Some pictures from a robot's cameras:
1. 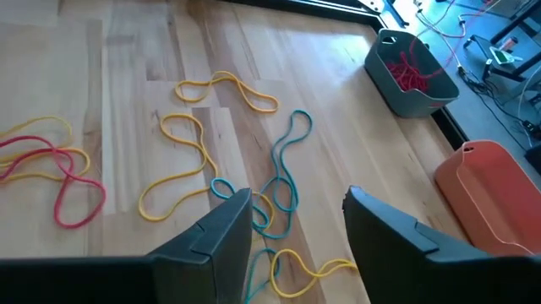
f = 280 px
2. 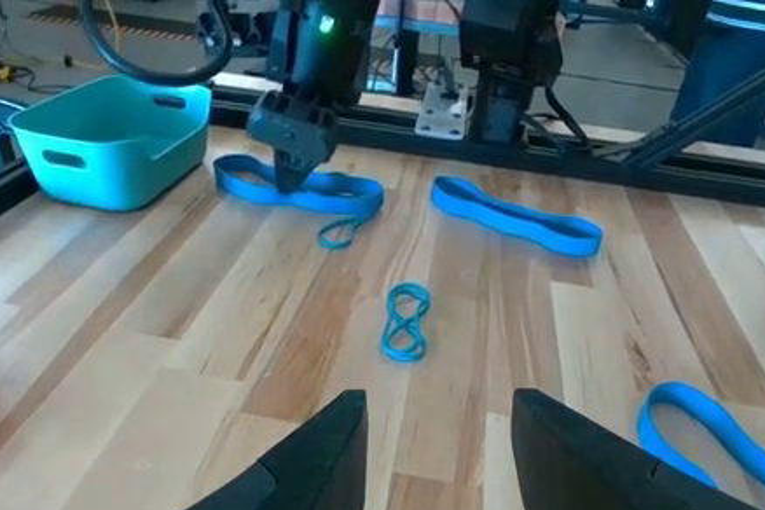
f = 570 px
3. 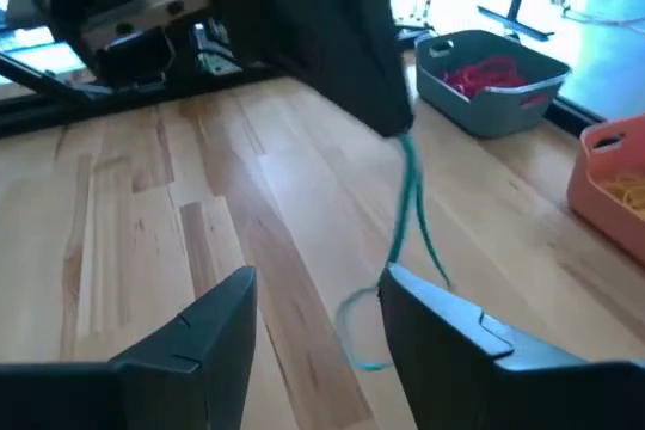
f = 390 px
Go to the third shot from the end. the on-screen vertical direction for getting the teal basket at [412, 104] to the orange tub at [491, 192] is down
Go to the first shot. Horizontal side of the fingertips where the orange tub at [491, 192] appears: right
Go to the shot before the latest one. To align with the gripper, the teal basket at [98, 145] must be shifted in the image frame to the right.
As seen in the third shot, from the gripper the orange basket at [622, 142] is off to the right.
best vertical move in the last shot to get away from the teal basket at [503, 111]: down
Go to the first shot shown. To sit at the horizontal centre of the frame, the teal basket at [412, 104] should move left.
